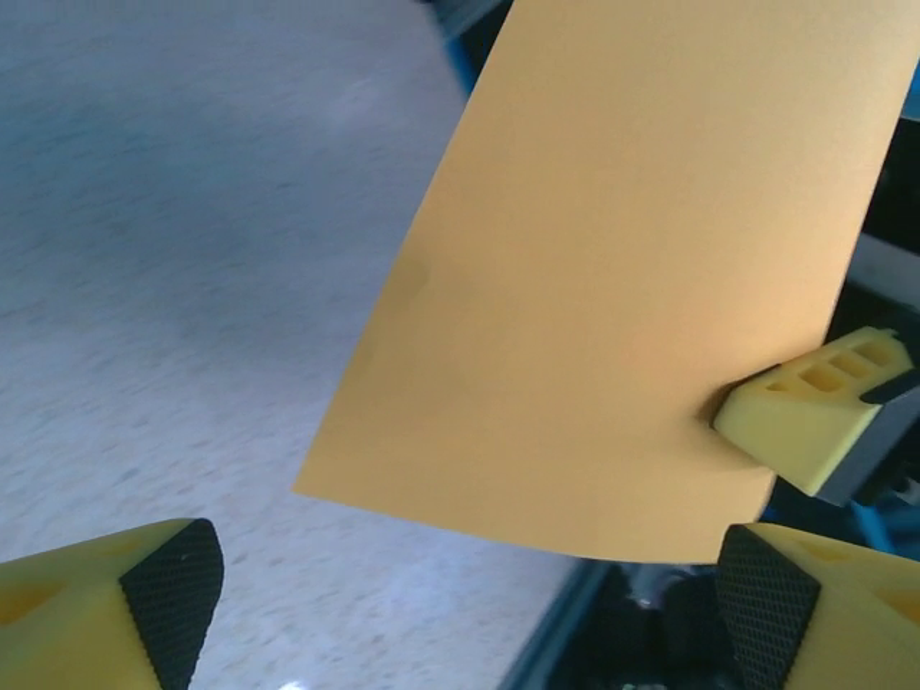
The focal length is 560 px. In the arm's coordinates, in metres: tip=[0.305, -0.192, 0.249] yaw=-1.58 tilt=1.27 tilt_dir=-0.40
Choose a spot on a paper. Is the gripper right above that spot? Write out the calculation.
Paper: at (630, 240)
Spot straight below the gripper: (4, 650)
Error right in the image: about 0.027 m
Error up in the image: about 0.074 m
Image right, in the arm's axes = (cos(yaw), sin(yaw)) = (cos(-1.58), sin(-1.58)) = (-0.009, -1.000)
Image up, in the arm's axes = (-sin(yaw), cos(yaw)) = (1.000, -0.009)
Move = error right * image right + error up * image up = 0.027 * (-0.009, -1.000) + 0.074 * (1.000, -0.009) = (0.074, -0.028) m
Goal = tip + move = (0.305, -0.192) + (0.074, -0.028) = (0.379, -0.220) m
Distance to move = sqrt(0.074^2 + (-0.028)^2) = 0.079 m
Lined up (within 0.02 m)? 0.079 >= 0.02, so no
